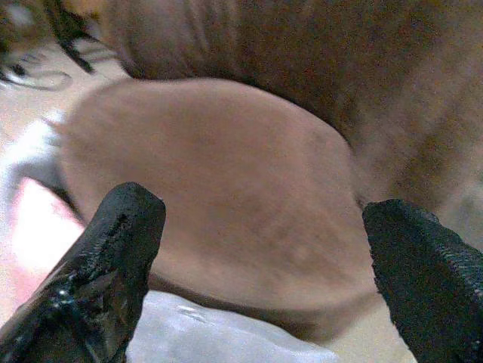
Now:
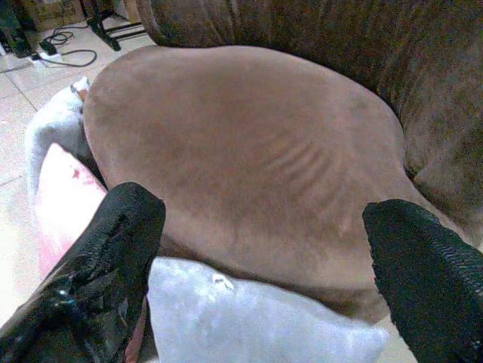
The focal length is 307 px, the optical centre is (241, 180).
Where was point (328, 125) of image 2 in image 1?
[288, 159]
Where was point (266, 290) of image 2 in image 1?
[232, 315]
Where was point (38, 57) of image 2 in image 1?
[9, 80]
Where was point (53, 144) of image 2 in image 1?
[29, 179]
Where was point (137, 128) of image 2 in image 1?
[112, 165]
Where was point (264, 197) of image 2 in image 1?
[230, 230]
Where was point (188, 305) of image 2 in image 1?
[160, 335]
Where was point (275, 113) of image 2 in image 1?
[241, 148]
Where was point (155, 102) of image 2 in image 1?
[129, 139]
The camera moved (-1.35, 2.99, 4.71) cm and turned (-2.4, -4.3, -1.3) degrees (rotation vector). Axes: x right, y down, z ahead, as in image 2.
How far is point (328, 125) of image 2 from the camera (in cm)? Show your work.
Match in image 1: (288, 159)
Lens distortion: small
Corrected for the turn = (288, 159) rotated by (2.4, 4.3, 1.3) degrees = (313, 147)
Disparity in y = 147 - 125 = 22 px
Pixels from centre = 147 - 180 = -33 px
Depth = (focal length · move down - pixels from centre · move ahead) / disparity = (307 · 2.99 - (-33) · 4.71) / 22 = (917.93 - (-155.43)) / 22 = 1073.36 / 22 = 48.8 cm
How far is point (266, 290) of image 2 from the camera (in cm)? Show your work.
Match in image 1: (232, 315)
Lens distortion: small
Corrected for the turn = (232, 315) rotated by (2.4, 4.3, 1.3) degrees = (252, 300)
Disparity in x = 252 - 266 = -14 px
Pixels from centre = 252 - 241 = 11 px
Depth = (focal length · move right - pixels from centre · move ahead) / disparity = (307 · (-1.35) - 11 · 4.71) / (-14) = (-414.45 - 51.81) / (-14) = -466.26 / (-14) = 33.3 cm
